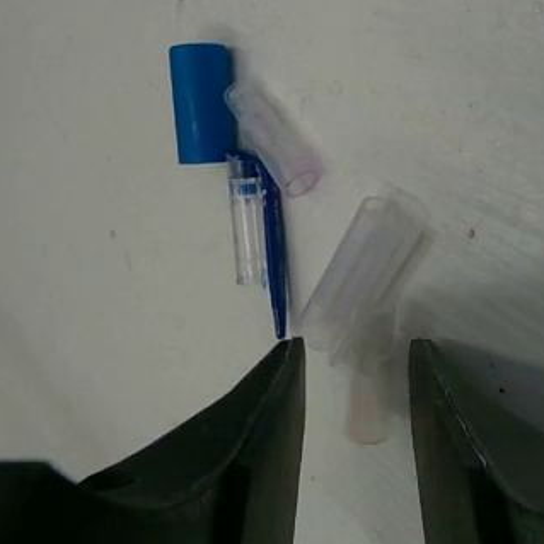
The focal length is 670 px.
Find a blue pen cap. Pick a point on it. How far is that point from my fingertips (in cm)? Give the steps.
Where the fingertips would meet: pixel (356, 321), depth: about 14.9 cm
Blue pen cap: pixel (200, 67), depth: about 17.0 cm
Ahead = object depth - fingertip depth = 17.0 - 14.9 = 2.1 cm
Right of the fingertips: about -4.0 cm
Down from the fingertips: about -6.2 cm
Straight-line distance = sqrt(ahead^2 + right^2 + down^2) = sqrt(2.1^2 + (-4.0)^2 + (-6.2)^2) = 7.7 cm
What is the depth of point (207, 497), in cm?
6.5
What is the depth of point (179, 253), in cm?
20.7
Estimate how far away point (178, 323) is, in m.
0.214
